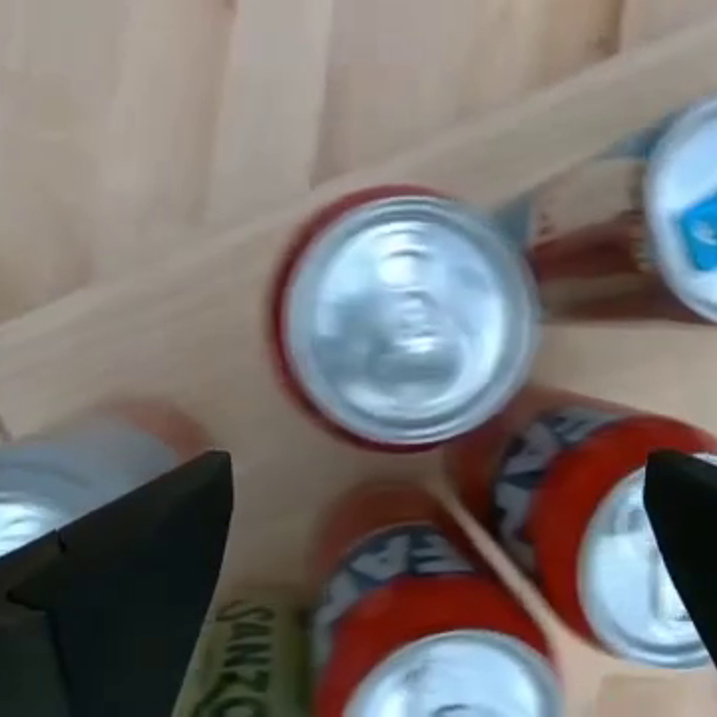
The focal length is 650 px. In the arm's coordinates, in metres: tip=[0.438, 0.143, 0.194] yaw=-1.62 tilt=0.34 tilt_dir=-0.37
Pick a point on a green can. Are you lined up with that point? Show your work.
Green can: at (245, 674)
Spot straight below the gripper: (419, 441)
Offset right in the image ≈ -0.045 m
Offset up in the image ≈ -0.084 m
Image right, in the arm's axes = (cos(yaw), sin(yaw)) = (cos(-1.62), sin(-1.62)) = (-0.049, -0.999)
Image up, in the arm's axes = (-sin(yaw), cos(yaw)) = (0.999, -0.049)
Move = offset right × image right + offset up × image up = -0.045 × (-0.049, -0.999) + (-0.084) × (0.999, -0.049) = (-0.082, 0.049) m
New position = tip + move = (0.438, 0.143) + (-0.082, 0.049) = (0.356, 0.192) m
Distance to move = √((-0.082)² + 0.049²) = 0.096 m
Lined up (within 0.02 m)? 0.096 ≥ 0.02, so no
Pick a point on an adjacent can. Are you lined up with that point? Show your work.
Adjacent can: at (405, 315)
Spot straight below the gripper: (419, 441)
Offset right in the image ≈ -0.003 m
Offset up in the image ≈ 0.027 m
Image right, in the arm's axes = (cos(yaw), sin(yaw)) = (cos(-1.62), sin(-1.62)) = (-0.049, -0.999)
Image up, in the arm's axes = (-sin(yaw), cos(yaw)) = (0.999, -0.049)
Move = offset right × image right + offset up × image up = -0.003 × (-0.049, -0.999) + 0.027 × (0.999, -0.049) = (0.027, 0.002) m
New position = tip + move = (0.438, 0.143) + (0.027, 0.002) = (0.465, 0.145) m
Distance to move = √(0.027² + 0.002²) = 0.027 m
Lined up (within 0.02 m)? 0.027 ≥ 0.02, so no
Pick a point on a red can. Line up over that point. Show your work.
Red can: at (546, 469)
Spot straight below the gripper: (419, 441)
Offset right in the image ≈ 0.040 m
Offset up in the image ≈ -0.013 m
Image right, in the arm's axes = (cos(yaw), sin(yaw)) = (cos(-1.62), sin(-1.62)) = (-0.049, -0.999)
Image up, in the arm's axes = (-sin(yaw), cos(yaw)) = (0.999, -0.049)
Move = offset right × image right + offset up × image up = 0.040 × (-0.049, -0.999) + (-0.013) × (0.999, -0.049) = (-0.015, -0.039) m
New position = tip + move = (0.438, 0.143) + (-0.015, -0.039) = (0.423, 0.104) m
Distance to move = √((-0.015)² + (-0.039)²) = 0.042 m
Lined up before the move (within 0.02 m)? 0.042 ≥ 0.02, so no
